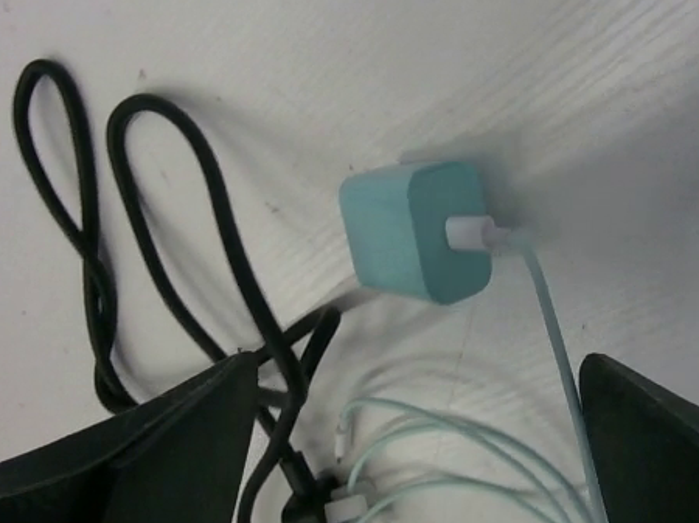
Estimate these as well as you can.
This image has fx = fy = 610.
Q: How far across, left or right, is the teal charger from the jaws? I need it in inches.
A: Left: 0.2 inches.
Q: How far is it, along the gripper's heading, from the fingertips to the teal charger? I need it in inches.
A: 1.9 inches.
